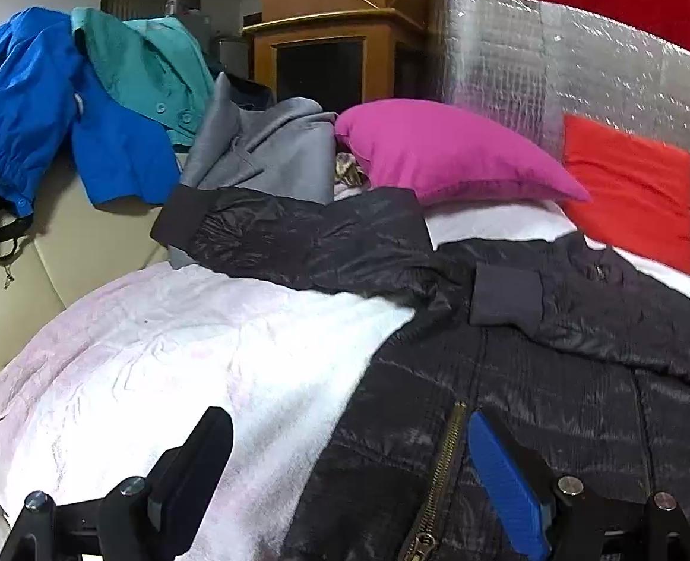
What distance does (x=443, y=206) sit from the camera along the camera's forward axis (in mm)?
586

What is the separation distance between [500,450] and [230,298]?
0.385 metres

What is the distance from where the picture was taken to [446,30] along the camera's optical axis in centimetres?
82.6

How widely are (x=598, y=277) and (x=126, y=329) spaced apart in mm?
647

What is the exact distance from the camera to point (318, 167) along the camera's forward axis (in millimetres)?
603

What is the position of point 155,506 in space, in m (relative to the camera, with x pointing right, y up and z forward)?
(-0.041, -0.047, 0.059)

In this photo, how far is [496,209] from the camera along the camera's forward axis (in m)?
0.569

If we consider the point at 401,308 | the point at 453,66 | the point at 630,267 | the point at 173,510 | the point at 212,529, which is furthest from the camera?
the point at 453,66

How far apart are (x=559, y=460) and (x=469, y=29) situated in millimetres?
1041

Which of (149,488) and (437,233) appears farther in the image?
(437,233)

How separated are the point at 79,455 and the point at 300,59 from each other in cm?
99.7

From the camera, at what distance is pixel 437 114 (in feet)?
1.747

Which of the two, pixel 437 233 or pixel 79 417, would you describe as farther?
pixel 437 233

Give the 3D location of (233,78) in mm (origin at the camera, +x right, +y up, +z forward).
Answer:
(-264, 489, 751)

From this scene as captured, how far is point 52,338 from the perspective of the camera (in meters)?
0.332

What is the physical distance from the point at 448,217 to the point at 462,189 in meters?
0.079

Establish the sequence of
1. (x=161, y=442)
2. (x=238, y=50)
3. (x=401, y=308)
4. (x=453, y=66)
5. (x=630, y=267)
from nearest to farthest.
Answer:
(x=161, y=442), (x=401, y=308), (x=630, y=267), (x=453, y=66), (x=238, y=50)

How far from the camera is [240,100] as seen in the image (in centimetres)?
76.0

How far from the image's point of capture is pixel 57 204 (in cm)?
36.7

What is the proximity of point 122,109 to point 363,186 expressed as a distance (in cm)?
44.5

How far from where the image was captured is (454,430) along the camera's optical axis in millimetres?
234

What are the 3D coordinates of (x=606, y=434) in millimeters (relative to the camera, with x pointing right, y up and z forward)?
(211, -117, 217)
